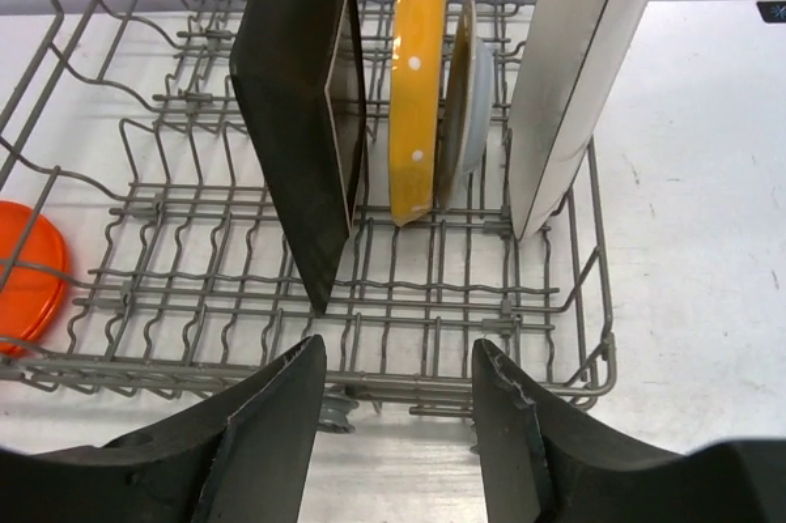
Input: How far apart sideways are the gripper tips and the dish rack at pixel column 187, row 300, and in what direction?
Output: Left: 17.2 centimeters.
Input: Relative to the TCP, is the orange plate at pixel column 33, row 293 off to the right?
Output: No.
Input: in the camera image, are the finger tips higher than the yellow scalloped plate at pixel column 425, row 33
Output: No.
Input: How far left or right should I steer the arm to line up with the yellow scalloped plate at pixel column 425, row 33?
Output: Right: 0.8 centimeters.
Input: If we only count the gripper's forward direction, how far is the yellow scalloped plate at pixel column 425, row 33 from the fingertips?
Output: 19.2 centimeters.
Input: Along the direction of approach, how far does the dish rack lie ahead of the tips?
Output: 16.2 centimeters.
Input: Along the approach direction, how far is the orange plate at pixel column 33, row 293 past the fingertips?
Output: 16.2 centimeters.
